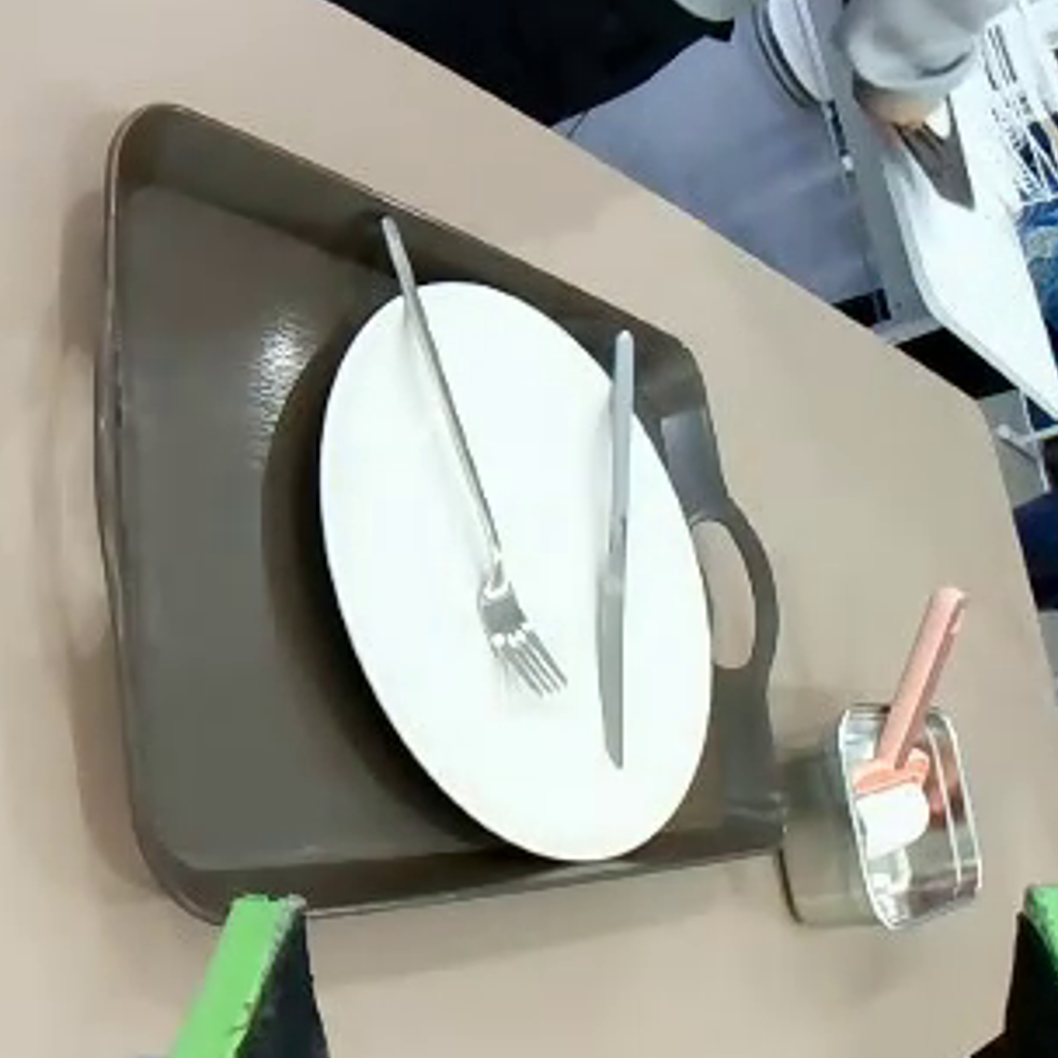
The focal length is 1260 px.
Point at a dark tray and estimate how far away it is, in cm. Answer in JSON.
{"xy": [276, 781], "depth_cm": 41.4}
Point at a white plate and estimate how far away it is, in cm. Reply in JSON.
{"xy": [516, 760], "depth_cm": 50.4}
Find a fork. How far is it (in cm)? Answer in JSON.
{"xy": [516, 642], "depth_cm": 52.1}
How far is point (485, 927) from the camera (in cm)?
48.1
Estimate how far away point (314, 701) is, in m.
0.438
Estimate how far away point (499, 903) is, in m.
0.494
